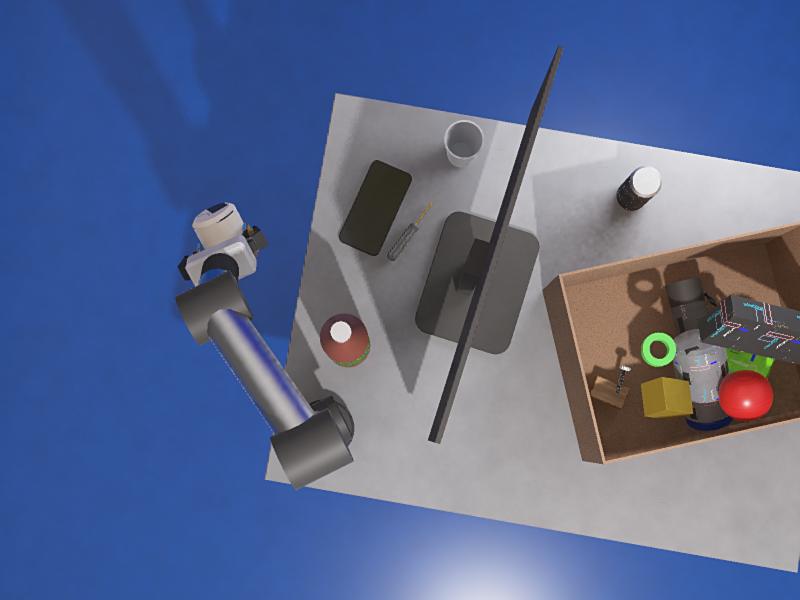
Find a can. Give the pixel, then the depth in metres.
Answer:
(639, 188), 2.060 metres

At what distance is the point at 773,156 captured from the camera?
114.05 inches

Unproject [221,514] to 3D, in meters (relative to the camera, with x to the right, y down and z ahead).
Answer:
(-0.398, 0.478, 2.808)

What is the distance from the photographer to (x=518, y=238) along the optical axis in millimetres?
2176

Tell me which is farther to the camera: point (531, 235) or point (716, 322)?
point (531, 235)

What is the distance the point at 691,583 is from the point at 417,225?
1152mm

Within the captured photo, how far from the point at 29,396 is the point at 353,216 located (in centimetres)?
106.0

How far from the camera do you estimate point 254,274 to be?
2.864m

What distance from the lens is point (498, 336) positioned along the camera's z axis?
2.158m

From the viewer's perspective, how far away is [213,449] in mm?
2823

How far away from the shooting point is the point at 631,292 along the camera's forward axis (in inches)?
85.59

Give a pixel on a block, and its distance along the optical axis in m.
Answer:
[607, 392], 2.125 m

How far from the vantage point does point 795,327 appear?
6.269 ft

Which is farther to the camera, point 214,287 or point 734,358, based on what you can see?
point 734,358

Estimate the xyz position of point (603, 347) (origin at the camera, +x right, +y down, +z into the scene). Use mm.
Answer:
(350, 82, 2164)

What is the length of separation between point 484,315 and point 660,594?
0.989 meters

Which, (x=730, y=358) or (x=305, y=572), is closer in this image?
(x=730, y=358)

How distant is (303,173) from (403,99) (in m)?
0.288

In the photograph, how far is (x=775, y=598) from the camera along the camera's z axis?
9.165 ft
